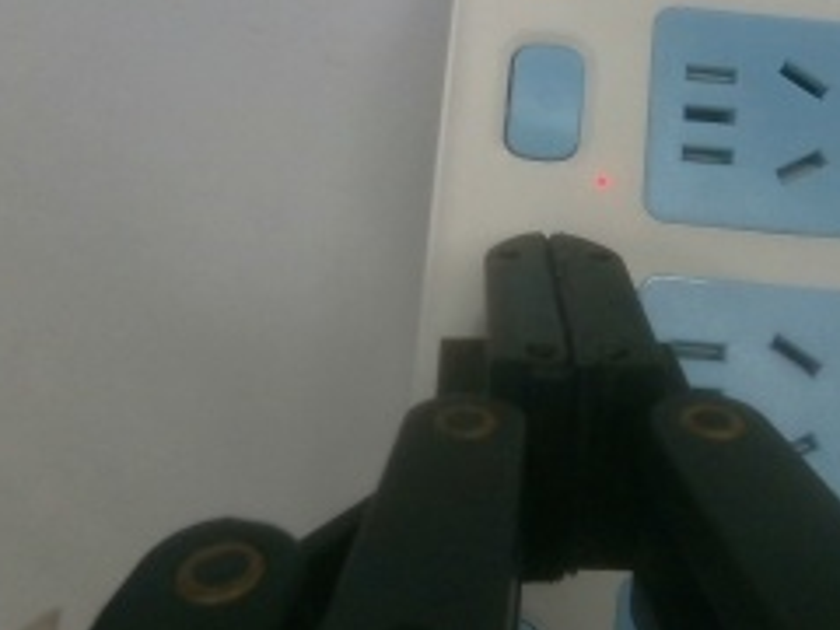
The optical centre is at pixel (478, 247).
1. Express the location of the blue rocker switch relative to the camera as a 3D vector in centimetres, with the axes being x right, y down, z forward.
(1.0, -2.3, 11.6)
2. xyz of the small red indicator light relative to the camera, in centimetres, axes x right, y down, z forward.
(1.9, -1.0, 11.4)
